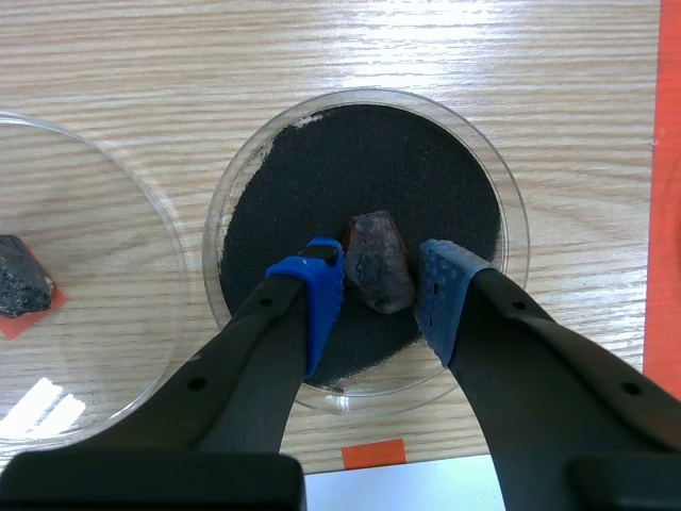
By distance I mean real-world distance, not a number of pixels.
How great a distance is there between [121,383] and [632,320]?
0.163 meters

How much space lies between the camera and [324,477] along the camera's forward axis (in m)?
0.134

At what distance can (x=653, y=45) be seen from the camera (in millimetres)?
126

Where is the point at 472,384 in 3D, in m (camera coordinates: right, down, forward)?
(0.036, 0.034, 0.115)

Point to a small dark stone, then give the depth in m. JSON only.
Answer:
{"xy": [19, 278], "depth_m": 0.101}

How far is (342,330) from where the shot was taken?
0.127m

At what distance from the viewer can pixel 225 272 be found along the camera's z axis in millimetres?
122

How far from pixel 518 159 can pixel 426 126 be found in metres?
0.031

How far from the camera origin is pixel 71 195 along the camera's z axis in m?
0.117

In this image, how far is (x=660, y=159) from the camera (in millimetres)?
131

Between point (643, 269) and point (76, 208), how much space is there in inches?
6.89

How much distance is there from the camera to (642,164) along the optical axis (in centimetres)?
13.0

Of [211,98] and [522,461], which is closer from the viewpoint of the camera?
[522,461]

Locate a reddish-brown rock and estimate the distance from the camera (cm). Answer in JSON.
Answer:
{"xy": [378, 260], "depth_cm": 13.7}

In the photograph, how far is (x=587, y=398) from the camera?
0.073m

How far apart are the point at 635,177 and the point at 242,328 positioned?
128 mm

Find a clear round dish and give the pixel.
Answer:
(510, 229)

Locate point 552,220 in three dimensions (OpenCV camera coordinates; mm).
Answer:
(65, -13, 130)

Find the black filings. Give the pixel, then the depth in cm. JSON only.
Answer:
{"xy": [319, 181], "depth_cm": 12.1}

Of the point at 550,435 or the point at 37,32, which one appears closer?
the point at 550,435

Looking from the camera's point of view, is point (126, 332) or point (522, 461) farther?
point (126, 332)
